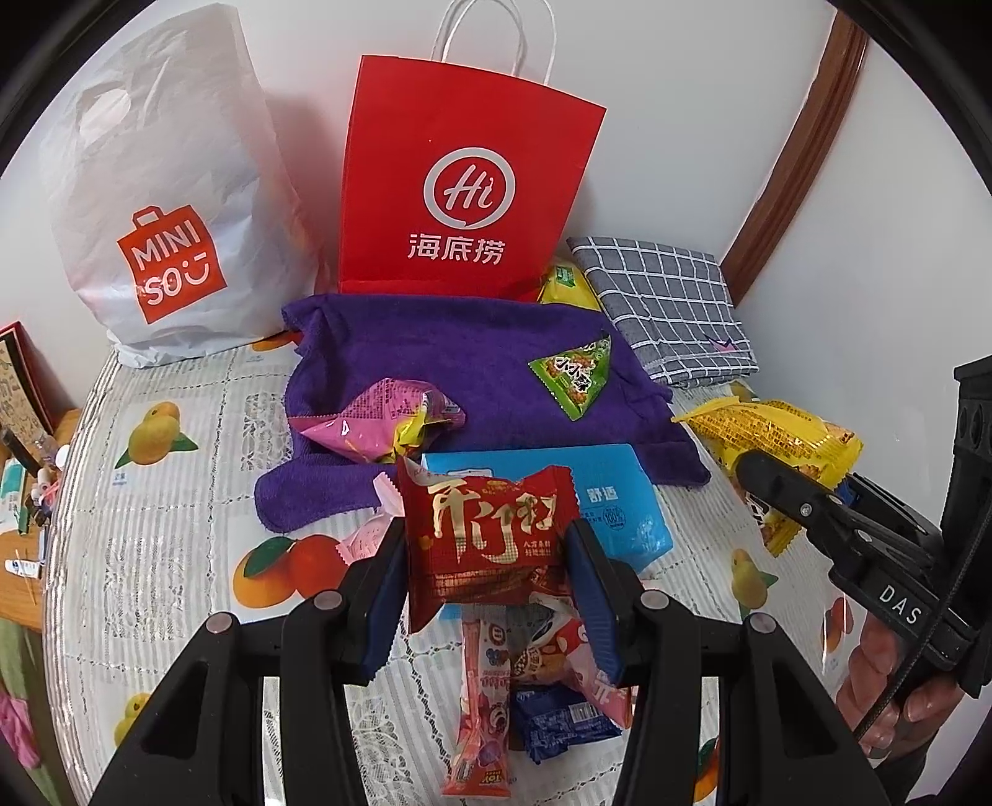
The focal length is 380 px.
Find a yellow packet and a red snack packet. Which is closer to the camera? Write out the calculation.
Yellow packet: at (566, 284), depth ≈ 44.6 cm
Red snack packet: at (483, 538), depth ≈ 10.6 cm
Comparison: 10.6 < 44.6
Closer to the camera: red snack packet
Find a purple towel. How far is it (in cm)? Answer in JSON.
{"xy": [473, 348], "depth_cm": 38.6}
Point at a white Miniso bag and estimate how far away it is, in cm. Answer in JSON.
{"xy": [184, 247], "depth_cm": 20.8}
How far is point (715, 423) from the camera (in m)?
0.149
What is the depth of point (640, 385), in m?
0.381
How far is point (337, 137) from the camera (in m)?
0.289
